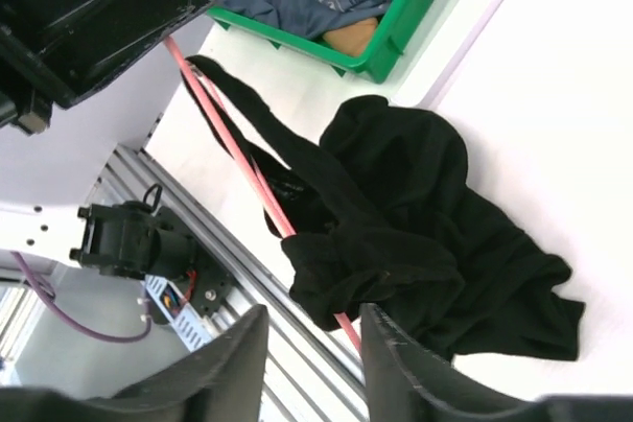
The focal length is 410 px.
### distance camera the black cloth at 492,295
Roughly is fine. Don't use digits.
Twelve inches.

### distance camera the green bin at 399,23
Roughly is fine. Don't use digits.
Sixteen inches.

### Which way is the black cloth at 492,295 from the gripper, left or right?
Right.

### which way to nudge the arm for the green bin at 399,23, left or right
Right.

